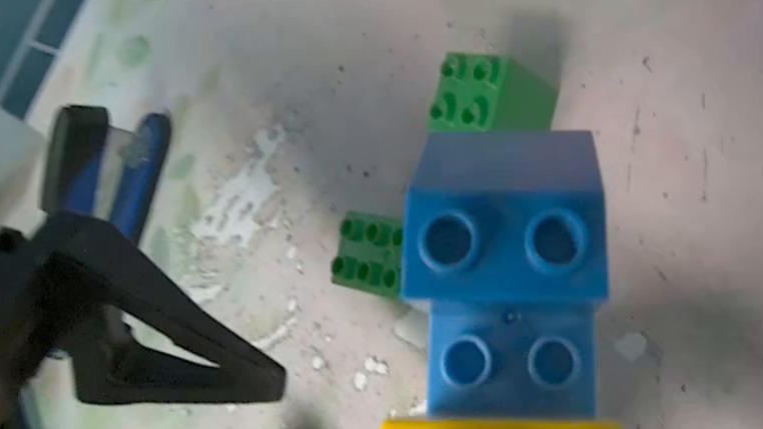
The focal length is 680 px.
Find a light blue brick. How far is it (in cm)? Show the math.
Location: (503, 193)
Edge pixels: (404, 217), (605, 217)
Size in the image = 605 - 404 = 201 px
Real size ≈ 2.6 cm
Distance from the camera = focal length · real size / size in the image = 680 · 2.6 / 201 = 8.8 cm
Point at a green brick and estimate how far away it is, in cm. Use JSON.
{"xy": [489, 98], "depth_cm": 25.6}
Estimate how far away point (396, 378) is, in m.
0.297
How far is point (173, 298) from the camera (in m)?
0.216
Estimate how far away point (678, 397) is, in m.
0.227
